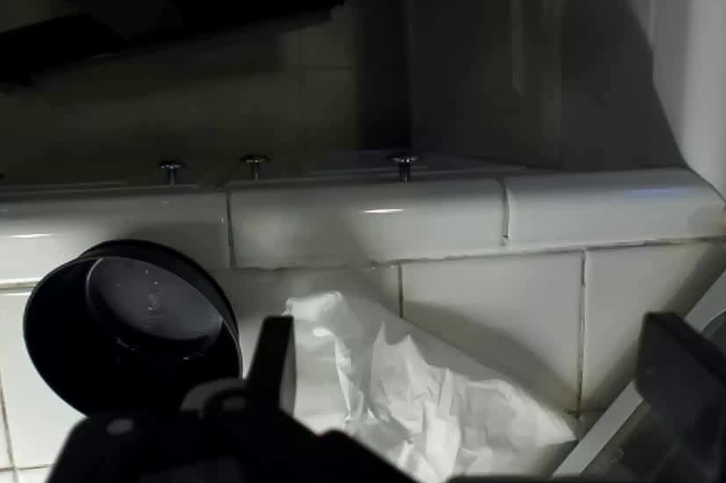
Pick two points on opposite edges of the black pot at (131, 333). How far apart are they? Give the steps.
True size ≈ 9.1 cm
Opposite edges: (44, 380), (216, 282)
Apparent size = √((216 − 44)² + (380 − 282)²) = 198 px
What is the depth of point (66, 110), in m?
1.205
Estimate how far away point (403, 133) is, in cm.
126.3
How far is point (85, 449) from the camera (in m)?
0.102
